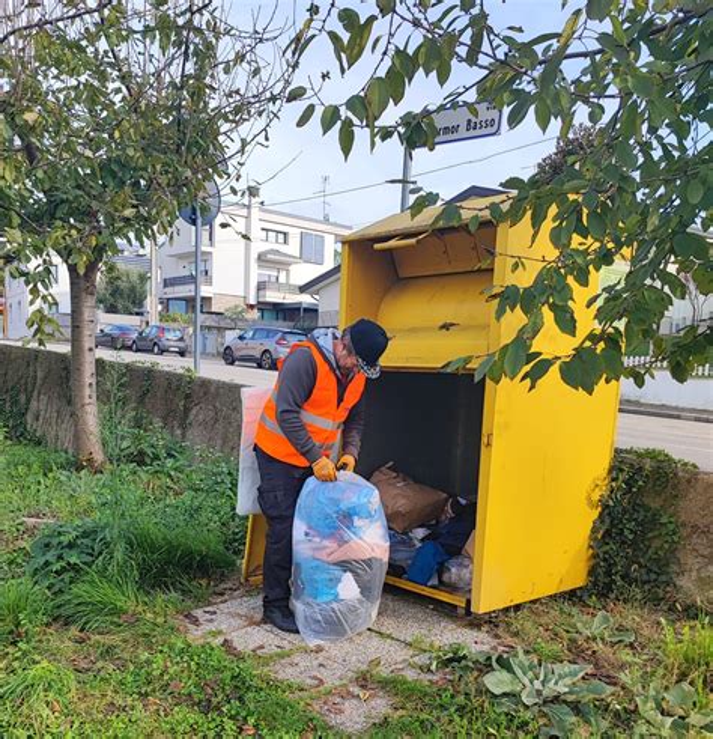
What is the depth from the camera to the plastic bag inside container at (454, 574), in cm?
378.3
